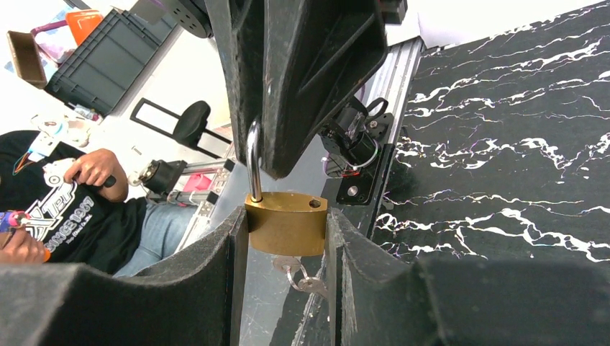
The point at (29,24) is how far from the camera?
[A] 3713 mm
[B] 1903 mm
[B] 1903 mm
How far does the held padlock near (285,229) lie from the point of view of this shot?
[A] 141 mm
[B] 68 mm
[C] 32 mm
[A] 141 mm
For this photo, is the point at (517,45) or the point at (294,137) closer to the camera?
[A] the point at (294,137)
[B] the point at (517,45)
[A] the point at (294,137)
